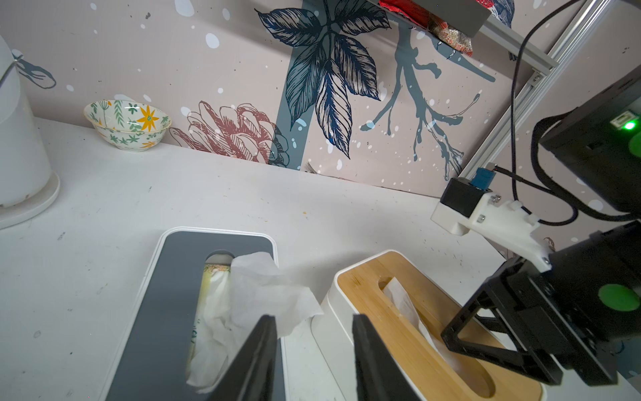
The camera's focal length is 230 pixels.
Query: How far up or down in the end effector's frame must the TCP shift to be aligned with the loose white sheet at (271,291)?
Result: down by 0.066 m
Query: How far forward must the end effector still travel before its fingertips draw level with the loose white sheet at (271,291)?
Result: 0.074 m
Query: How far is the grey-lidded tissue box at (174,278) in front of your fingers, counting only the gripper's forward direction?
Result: 0.091 m
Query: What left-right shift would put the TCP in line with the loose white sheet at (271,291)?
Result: left by 0.038 m
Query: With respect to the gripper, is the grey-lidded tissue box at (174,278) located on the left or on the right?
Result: left
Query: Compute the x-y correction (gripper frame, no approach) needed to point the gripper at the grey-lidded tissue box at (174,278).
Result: left by 0.132 m, then down by 0.070 m
